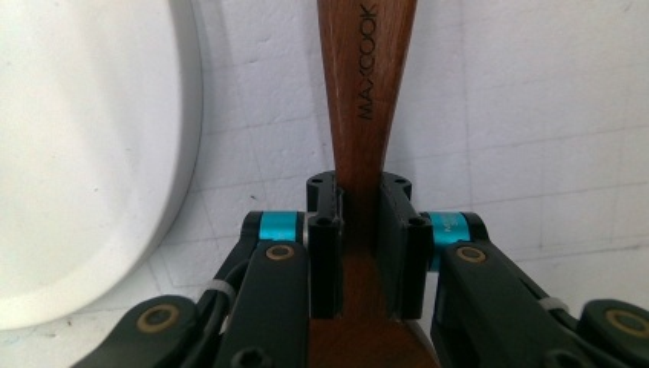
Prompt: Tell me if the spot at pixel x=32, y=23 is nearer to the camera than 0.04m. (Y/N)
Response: N

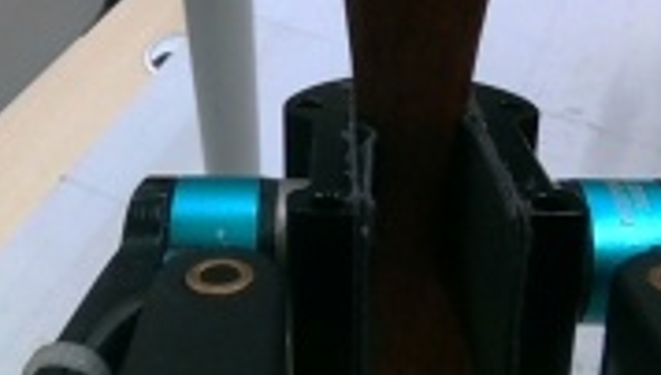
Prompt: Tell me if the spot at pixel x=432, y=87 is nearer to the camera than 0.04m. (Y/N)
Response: N

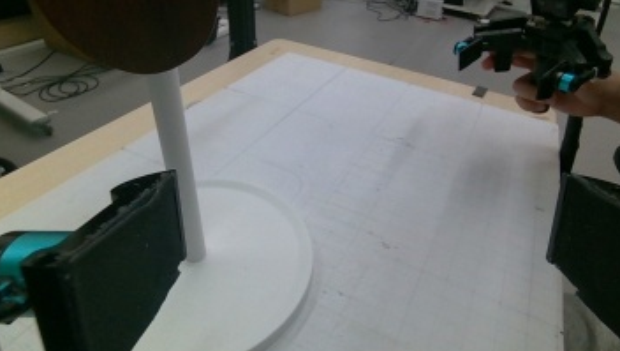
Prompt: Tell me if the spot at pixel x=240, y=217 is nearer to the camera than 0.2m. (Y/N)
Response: N

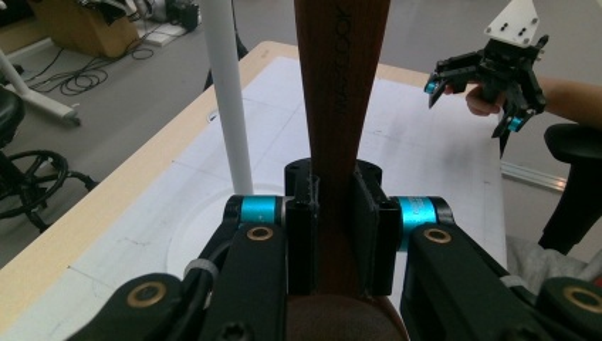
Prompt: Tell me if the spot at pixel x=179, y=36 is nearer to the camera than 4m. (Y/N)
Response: Y

